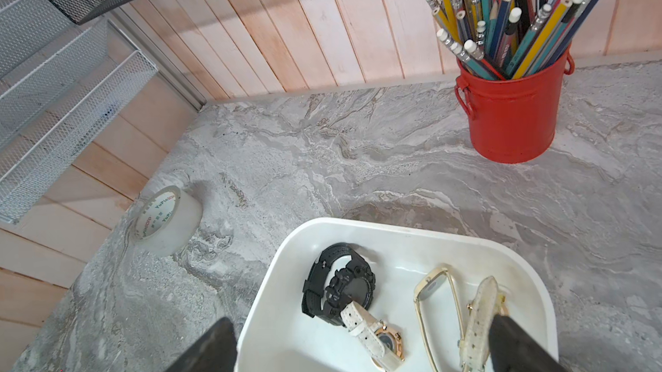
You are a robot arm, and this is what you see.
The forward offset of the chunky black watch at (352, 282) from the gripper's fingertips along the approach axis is 144mm.
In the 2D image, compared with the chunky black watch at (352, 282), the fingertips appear lower.
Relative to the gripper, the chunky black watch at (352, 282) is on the left.
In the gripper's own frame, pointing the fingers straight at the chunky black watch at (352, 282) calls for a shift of 15mm left and 132mm down.
